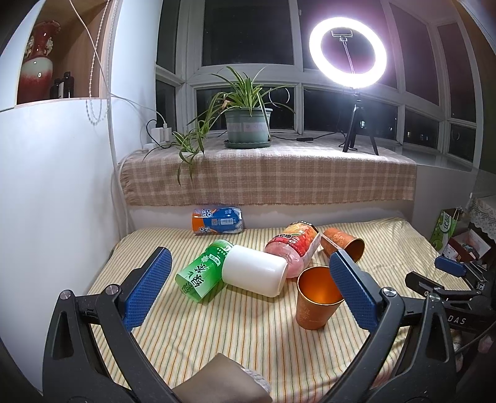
The green bottle located at <201, 274> less wide than 4.8 in? (Y/N) Y
What's the spatial distance between the plaid-covered sill located at <266, 176> and the red-labelled bottle located at <294, 246> in inches? Answer in a sentence. distance from the plaid-covered sill to the red-labelled bottle located at <294, 246> is roughly 8 in
